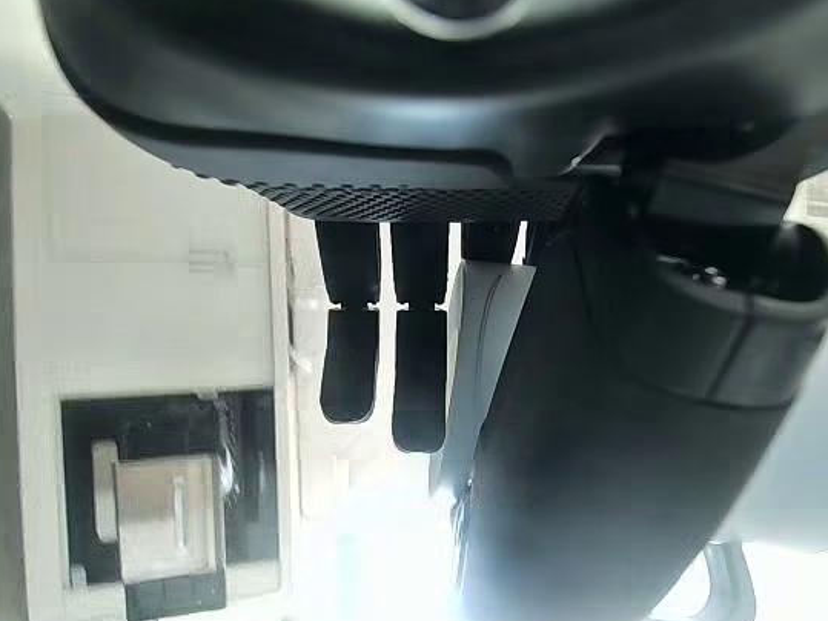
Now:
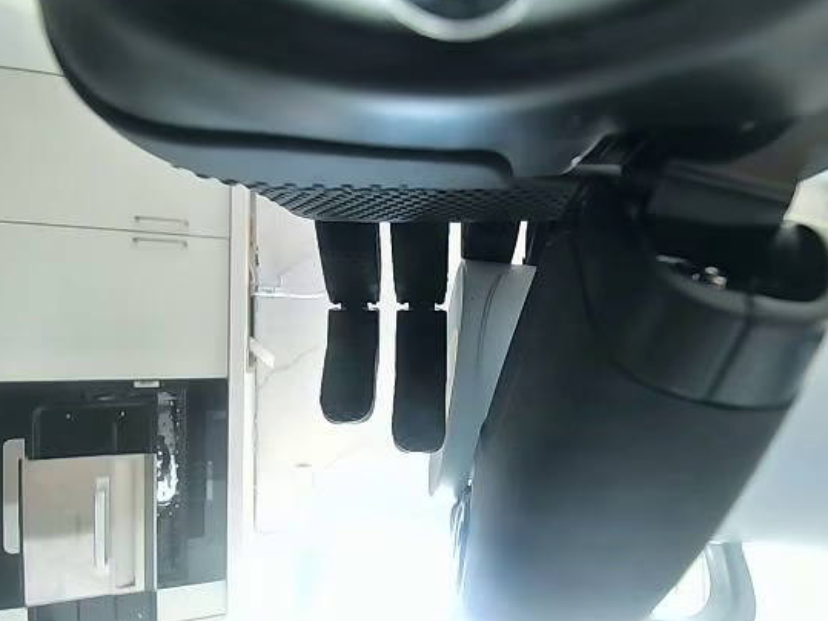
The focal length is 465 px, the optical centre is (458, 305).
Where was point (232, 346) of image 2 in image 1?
[276, 357]
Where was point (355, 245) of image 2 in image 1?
on the gripper
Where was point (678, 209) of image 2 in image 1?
on the gripper
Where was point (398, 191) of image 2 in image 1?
on the gripper
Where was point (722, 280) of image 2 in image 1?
on the gripper
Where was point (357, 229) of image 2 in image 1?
on the gripper
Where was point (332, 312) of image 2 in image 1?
on the gripper
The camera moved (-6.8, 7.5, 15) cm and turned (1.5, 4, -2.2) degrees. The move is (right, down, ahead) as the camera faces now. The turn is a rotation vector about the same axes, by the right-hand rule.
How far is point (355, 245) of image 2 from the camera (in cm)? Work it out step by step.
Match in image 1: it moves with the camera, so can't triangulate
Depth ≈ 12.3 cm
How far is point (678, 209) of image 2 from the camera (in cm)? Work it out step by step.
Match in image 1: it moves with the camera, so can't triangulate
Depth ≈ 5.7 cm
